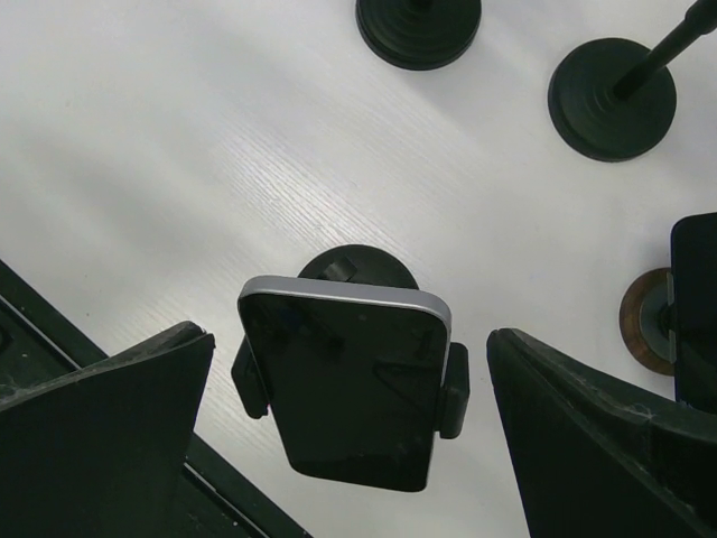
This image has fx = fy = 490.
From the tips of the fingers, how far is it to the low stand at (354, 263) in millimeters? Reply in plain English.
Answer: roughly 256 millimeters
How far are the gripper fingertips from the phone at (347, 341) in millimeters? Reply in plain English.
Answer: The gap is 15 millimeters.
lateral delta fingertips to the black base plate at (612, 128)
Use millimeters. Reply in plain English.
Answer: It comes to 225 millimeters to the right.
